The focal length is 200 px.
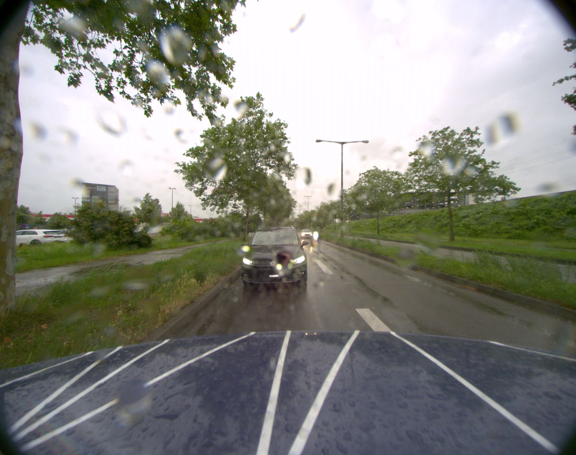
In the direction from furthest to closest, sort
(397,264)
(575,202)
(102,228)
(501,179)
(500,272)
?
(575,202), (501,179), (102,228), (397,264), (500,272)

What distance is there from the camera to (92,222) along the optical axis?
41.0 feet

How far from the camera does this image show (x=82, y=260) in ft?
34.2

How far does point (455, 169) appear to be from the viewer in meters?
16.0

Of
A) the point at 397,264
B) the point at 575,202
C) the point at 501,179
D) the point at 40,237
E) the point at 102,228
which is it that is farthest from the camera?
the point at 575,202

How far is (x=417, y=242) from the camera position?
20005mm

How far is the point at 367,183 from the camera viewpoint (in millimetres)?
32517

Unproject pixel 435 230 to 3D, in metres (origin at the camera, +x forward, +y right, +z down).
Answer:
(35.36, 25.56, 0.07)

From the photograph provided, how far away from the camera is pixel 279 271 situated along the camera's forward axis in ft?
16.3

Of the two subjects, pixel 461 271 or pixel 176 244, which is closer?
pixel 461 271

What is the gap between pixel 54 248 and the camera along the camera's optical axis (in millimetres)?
12172

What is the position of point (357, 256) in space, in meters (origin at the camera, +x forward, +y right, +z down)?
(13.51, 4.54, 1.80)

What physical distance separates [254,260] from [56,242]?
1986cm

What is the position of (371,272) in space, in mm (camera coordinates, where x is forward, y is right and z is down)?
(7207, 2926, 1533)

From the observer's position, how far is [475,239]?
24.1m

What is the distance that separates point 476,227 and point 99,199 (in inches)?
1624

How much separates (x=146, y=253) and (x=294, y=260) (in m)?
12.9

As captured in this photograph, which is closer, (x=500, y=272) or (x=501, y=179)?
(x=500, y=272)

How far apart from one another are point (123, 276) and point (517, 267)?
10.4 meters

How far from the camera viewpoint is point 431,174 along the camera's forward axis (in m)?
19.7

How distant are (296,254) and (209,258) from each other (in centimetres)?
635

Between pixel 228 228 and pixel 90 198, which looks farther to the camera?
pixel 228 228

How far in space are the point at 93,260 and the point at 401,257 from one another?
14775 millimetres
